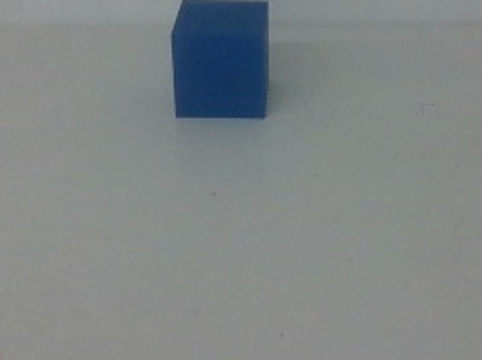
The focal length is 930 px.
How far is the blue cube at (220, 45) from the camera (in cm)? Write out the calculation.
Physical size ≈ 6.8 cm
Edges: (220, 1), (220, 116)
Size in the image = 116 - 1 = 115 px
Depth = focal length * physical size / size in the image = 930 * 6.8 / 115 = 55.0 cm
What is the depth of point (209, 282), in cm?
40.5
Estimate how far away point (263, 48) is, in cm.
50.8
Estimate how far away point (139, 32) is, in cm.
65.3
